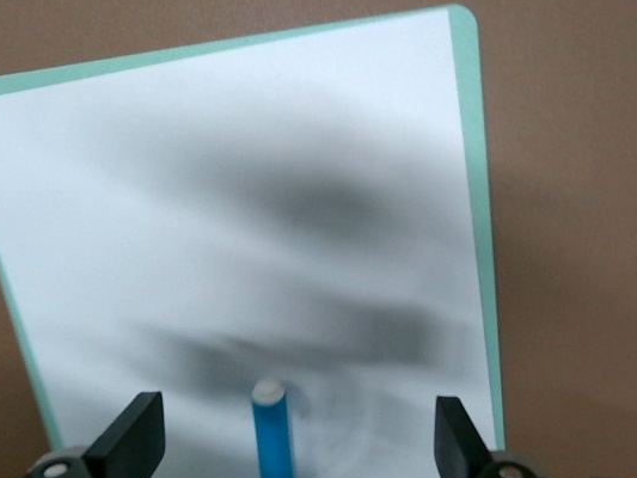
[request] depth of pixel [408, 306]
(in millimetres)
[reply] 206 mm
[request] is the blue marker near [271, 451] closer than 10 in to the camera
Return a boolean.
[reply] true
